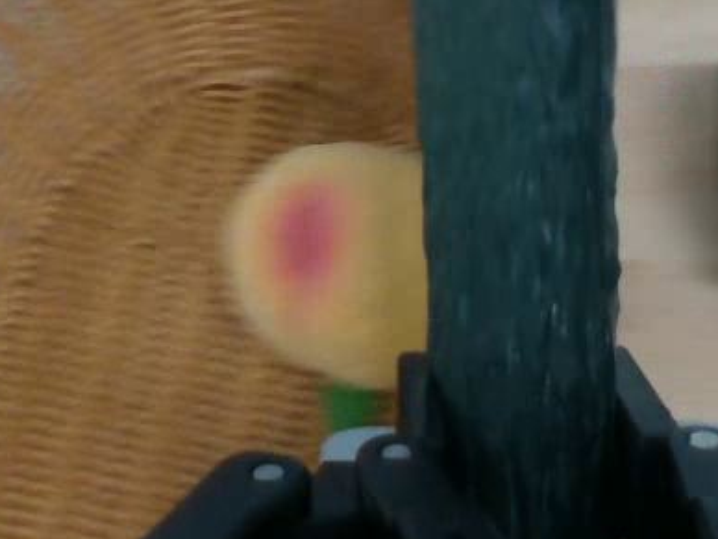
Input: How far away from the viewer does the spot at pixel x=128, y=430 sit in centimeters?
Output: 39.0
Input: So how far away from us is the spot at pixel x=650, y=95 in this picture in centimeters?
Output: 39.5
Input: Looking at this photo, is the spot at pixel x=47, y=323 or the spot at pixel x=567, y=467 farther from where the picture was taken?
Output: spot at pixel x=47, y=323
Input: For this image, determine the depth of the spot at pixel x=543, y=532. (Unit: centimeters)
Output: 15.9
